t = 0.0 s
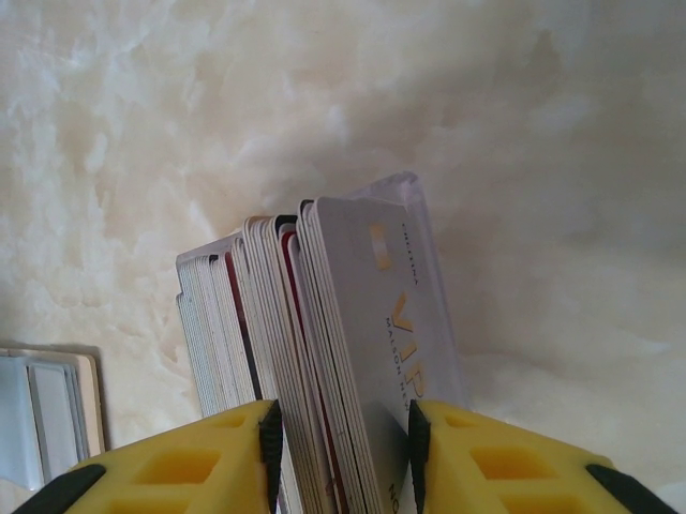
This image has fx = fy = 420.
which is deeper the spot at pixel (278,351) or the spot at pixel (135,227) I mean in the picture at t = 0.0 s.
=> The spot at pixel (135,227).
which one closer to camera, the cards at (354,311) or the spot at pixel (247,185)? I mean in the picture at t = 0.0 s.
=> The cards at (354,311).
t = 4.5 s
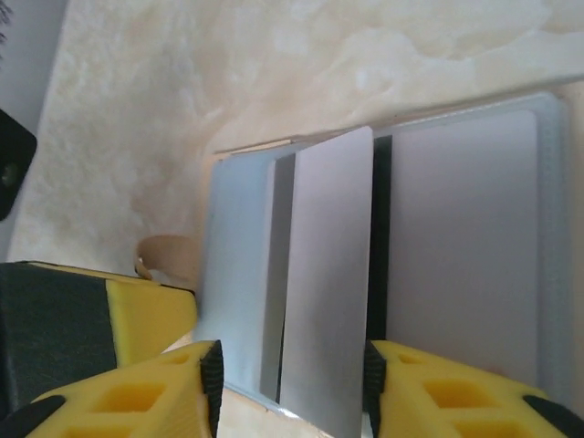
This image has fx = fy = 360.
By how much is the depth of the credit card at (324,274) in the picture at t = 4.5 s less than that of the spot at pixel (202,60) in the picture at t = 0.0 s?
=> 3.5 inches.
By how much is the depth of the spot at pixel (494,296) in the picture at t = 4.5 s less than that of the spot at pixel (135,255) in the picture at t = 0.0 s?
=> 5.7 inches.
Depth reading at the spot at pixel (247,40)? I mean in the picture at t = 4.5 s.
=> 7.0 inches.
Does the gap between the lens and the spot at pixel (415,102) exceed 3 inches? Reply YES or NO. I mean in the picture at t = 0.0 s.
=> YES.
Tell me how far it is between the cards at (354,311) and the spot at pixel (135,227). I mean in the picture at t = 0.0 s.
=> 7.0 inches.
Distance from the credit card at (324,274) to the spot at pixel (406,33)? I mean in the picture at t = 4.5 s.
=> 3.4 inches.
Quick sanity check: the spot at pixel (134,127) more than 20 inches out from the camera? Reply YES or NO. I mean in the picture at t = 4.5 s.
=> NO.
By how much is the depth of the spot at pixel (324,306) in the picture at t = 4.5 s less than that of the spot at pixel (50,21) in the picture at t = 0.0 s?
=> 5.7 inches.
